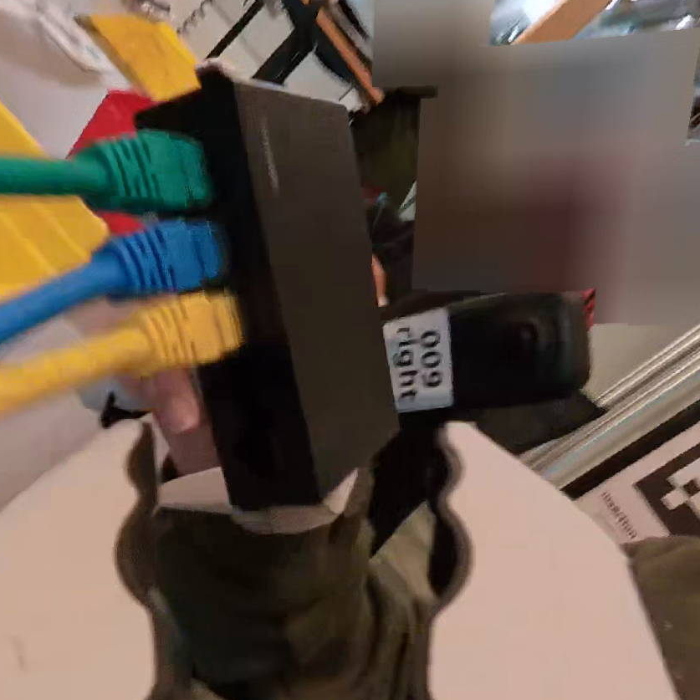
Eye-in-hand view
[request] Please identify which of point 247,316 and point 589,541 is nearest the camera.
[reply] Point 589,541
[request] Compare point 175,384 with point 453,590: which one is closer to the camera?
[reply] Point 453,590
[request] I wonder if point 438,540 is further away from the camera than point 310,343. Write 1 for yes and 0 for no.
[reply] 0
